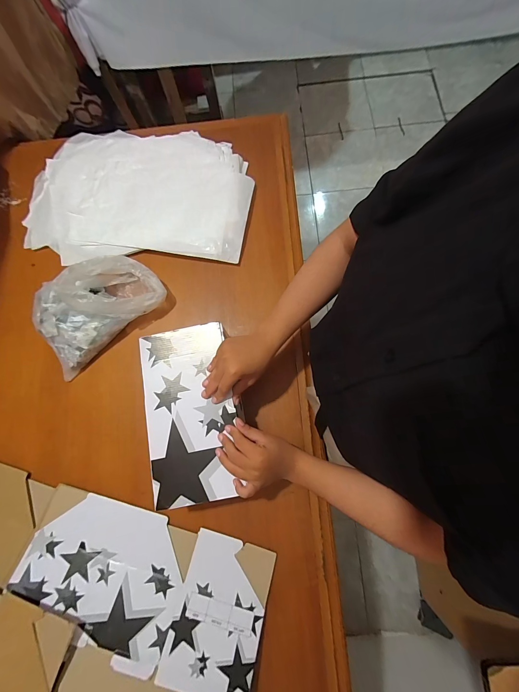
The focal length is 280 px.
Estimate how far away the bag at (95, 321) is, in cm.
55.4
